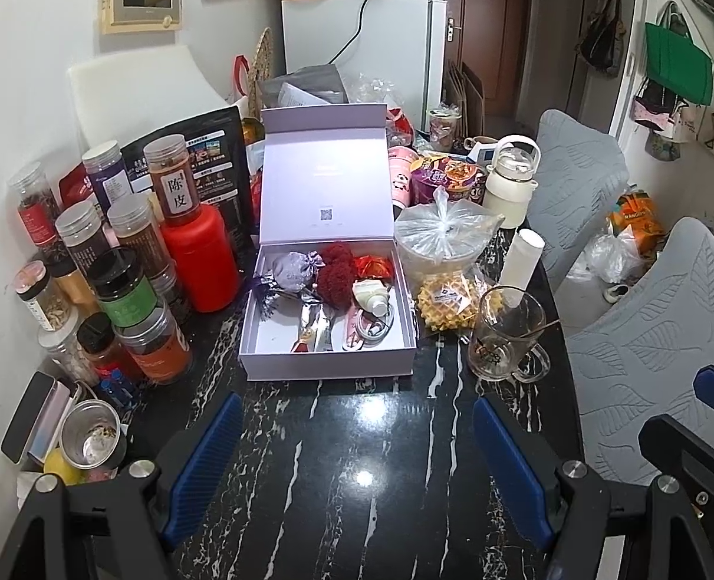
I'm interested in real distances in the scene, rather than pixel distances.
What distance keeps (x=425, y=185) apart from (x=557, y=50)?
3072 mm

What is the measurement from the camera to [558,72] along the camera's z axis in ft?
7.997

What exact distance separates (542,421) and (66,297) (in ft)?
2.246

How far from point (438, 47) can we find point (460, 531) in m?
1.174

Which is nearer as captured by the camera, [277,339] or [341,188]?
[277,339]

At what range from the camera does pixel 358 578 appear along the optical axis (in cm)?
28.7

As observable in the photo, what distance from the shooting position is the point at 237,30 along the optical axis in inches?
30.97

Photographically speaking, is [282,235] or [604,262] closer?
[282,235]

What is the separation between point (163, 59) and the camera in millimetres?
541

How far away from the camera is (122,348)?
404mm

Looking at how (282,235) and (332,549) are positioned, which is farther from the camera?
(282,235)

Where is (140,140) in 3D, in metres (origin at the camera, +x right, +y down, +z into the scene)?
(-0.329, -0.229, 0.445)

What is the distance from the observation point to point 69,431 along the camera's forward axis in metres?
0.341

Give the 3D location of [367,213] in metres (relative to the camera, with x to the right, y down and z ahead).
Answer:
(0.018, -0.126, 0.590)

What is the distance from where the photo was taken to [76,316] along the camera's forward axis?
1.310 feet

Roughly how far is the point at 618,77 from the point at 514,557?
2.251 metres

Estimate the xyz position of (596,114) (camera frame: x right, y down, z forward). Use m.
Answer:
(1.506, -1.116, 1.716)

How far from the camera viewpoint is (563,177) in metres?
0.765

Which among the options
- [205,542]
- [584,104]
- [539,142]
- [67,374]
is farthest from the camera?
[584,104]

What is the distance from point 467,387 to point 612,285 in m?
1.650

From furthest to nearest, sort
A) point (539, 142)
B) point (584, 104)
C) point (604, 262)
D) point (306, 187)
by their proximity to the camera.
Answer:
point (584, 104), point (604, 262), point (539, 142), point (306, 187)

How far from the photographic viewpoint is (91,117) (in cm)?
41.0

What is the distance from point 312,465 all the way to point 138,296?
11.26 inches
